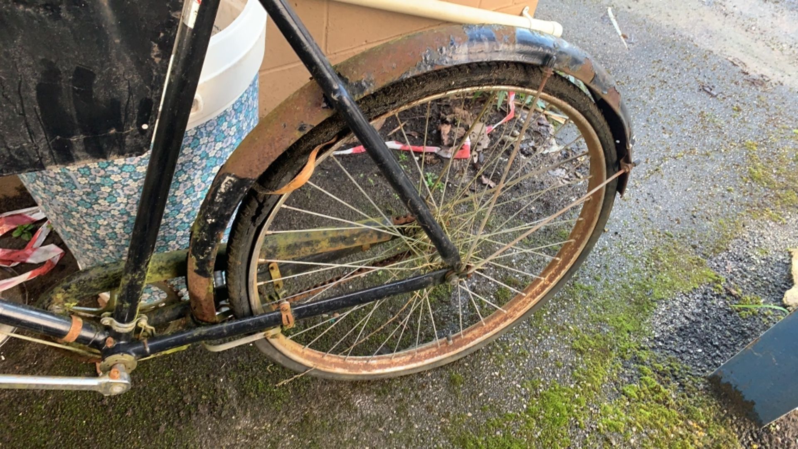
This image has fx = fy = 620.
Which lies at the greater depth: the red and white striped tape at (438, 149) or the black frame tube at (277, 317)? the red and white striped tape
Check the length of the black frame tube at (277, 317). 43.2 centimetres
